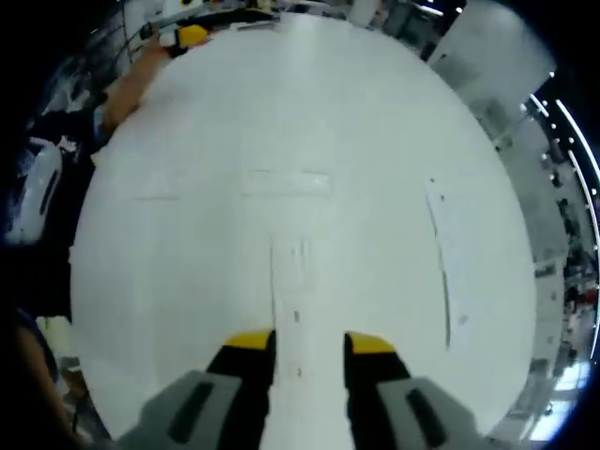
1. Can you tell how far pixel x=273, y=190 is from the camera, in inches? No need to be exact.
8 in, roughly.
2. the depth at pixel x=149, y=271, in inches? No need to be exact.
Pixel x=149, y=271 sits about 6 in away.
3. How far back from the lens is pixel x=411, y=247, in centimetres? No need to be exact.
22 cm.
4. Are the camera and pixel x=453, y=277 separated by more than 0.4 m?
no
